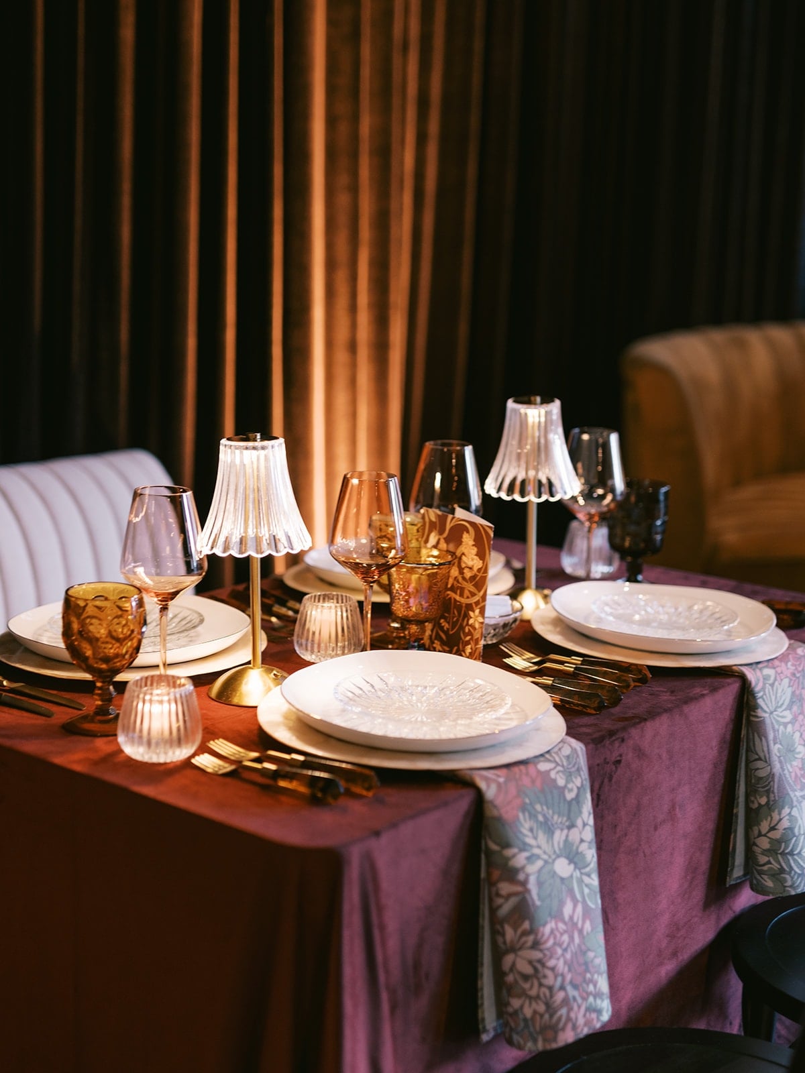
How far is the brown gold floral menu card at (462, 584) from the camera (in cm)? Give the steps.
Endpoints: (457, 509), (453, 654)
True span: about 16.7 cm
Span in the image = sqrt((457 - 453)^2 + (654 - 509)^2) = 145 px
Focal length: about 1170 px
Depth = focal length * true span / span in the image = 1170 * 16.7 / 145 = 134.8 cm
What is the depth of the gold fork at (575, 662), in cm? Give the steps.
Endpoints: (505, 652), (651, 676)
True span: about 17.4 cm
Span in the image = sqrt((651 - 505)^2 + (676 - 652)^2) = 148 px
Depth = focal length * true span / span in the image = 1170 * 17.4 / 148 = 137.6 cm
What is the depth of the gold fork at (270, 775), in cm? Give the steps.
Endpoints: (190, 760), (343, 792)
True span: about 13.5 cm
Span in the image = sqrt((343 - 190)^2 + (792 - 760)^2) = 156 px
Depth = focal length * true span / span in the image = 1170 * 13.5 / 156 = 101.2 cm
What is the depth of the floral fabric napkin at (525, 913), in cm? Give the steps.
Endpoints: (525, 762), (546, 1049)
True span: about 25.2 cm
Span in the image = sqrt((546 - 525)^2 + (1049 - 762)^2) = 288 px
Depth = focal length * true span / span in the image = 1170 * 25.2 / 288 = 102.4 cm
